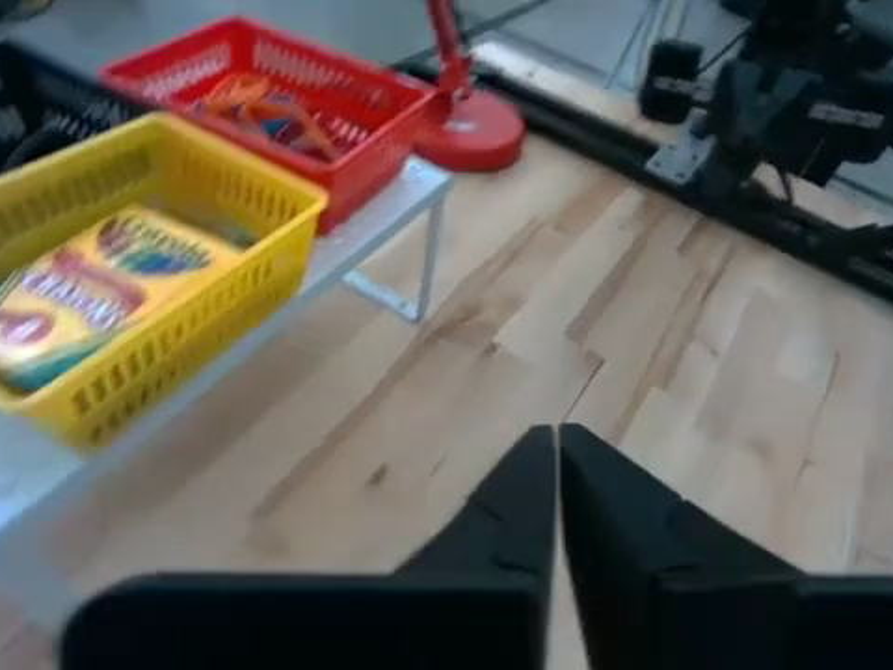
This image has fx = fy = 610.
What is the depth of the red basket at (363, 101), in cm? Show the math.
Physical size ≈ 15.3 cm
Opposite edges: (192, 32), (395, 174)
Apparent size = √((395 − 192)² + (174 − 32)²) = 248 px
Depth = focal length × physical size ÷ apparent size = 610 × 15.3 ÷ 248 = 37.6 cm
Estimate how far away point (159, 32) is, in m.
2.464
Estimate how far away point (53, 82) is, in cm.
32.9
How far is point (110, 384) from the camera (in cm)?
21.8
